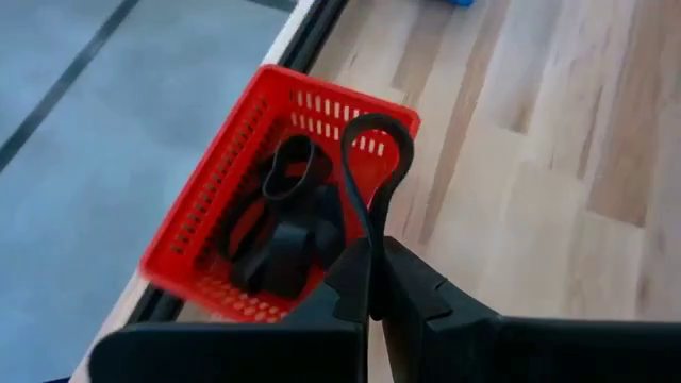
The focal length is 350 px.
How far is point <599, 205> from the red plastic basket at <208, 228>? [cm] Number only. 26.9
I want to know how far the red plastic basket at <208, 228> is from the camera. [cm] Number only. 22.2
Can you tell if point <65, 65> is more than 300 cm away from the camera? No
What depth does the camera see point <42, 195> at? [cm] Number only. 122.6
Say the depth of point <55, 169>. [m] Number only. 1.261
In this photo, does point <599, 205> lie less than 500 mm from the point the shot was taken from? Yes
